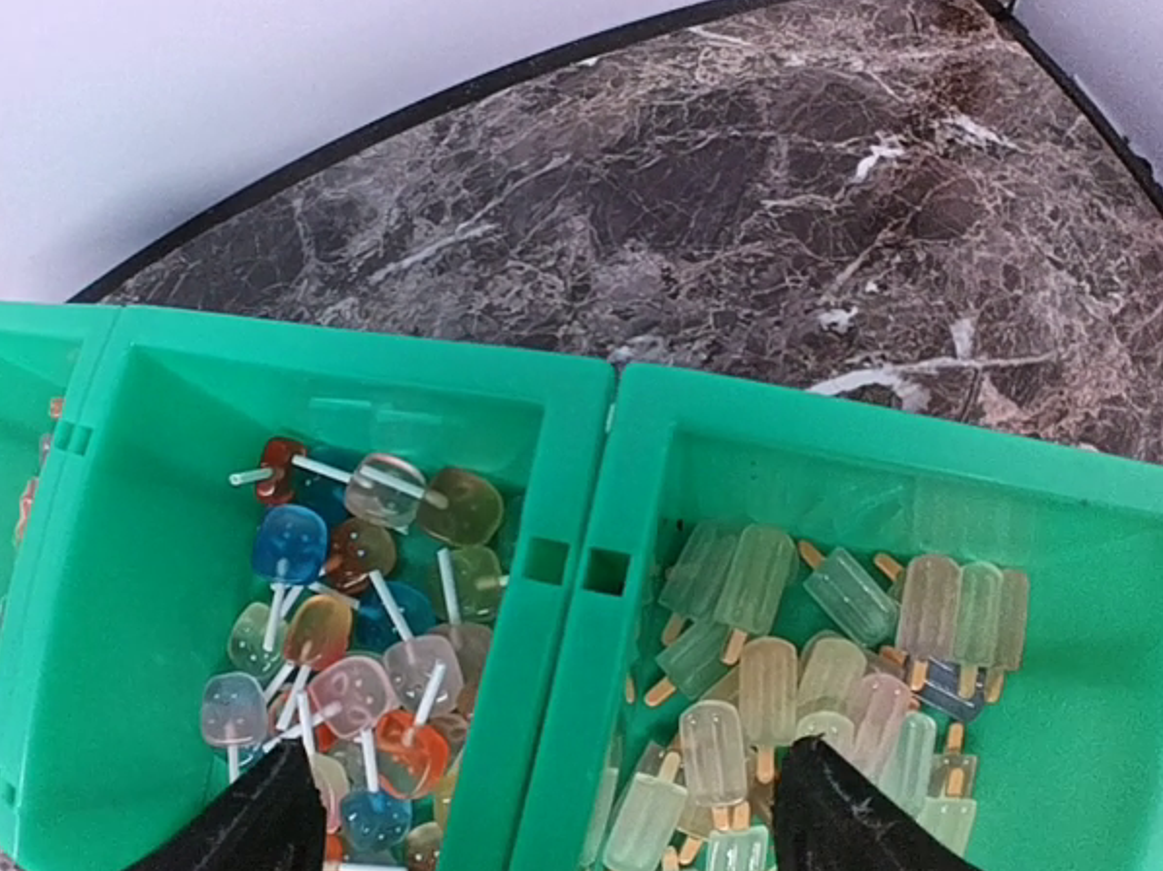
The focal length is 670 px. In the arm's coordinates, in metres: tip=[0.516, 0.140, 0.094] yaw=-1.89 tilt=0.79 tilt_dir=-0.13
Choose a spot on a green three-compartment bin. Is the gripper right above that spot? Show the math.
Green three-compartment bin: pixel (82, 757)
Where the gripper would land: (547, 780)
Gap right in the image ~ -0.121 m
Gap up in the image ~ -0.015 m (measured parallel to the ground, though from here the point appears above the landing spot)
Image right, in the arm's axes = (cos(yaw), sin(yaw)) = (cos(-1.89), sin(-1.89)) = (-0.314, -0.949)
Image up, in the arm's axes = (-sin(yaw), cos(yaw)) = (0.949, -0.314)
Move = gap right * image right + gap up * image up = -0.121 * (-0.314, -0.949) + (-0.015) * (0.949, -0.314) = (0.024, 0.120) m
Target = tip + move = (0.516, 0.140) + (0.024, 0.120) = (0.540, 0.260) m
Distance to move = sqrt(0.024**2 + 0.120**2) = 0.122 m
Lined up (within 0.02 m)? 0.122 >= 0.02, so no
